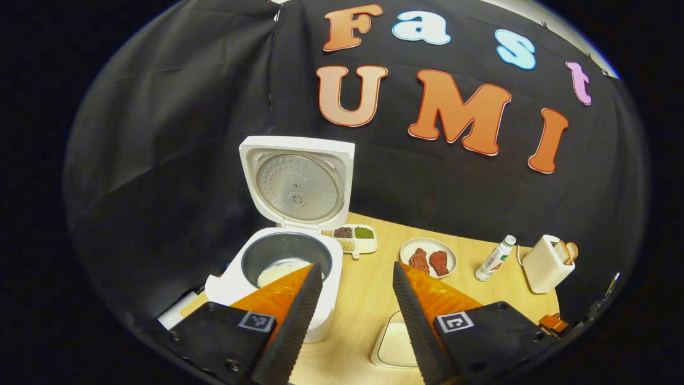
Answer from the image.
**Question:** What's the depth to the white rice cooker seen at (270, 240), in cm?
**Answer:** 45.9 centimetres

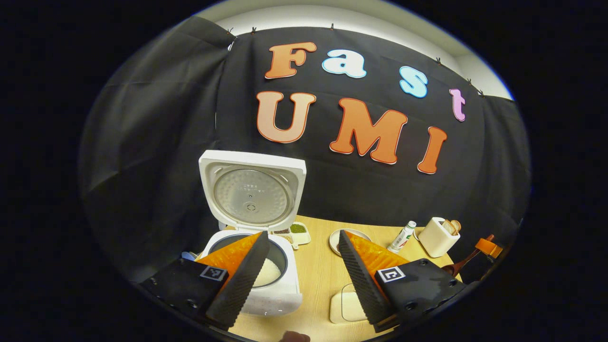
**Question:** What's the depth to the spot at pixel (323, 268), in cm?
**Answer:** 43.8 centimetres

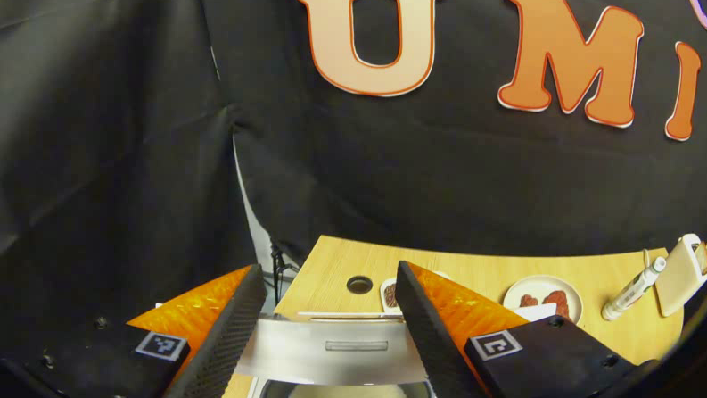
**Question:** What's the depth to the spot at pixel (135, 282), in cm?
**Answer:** 52.9 centimetres

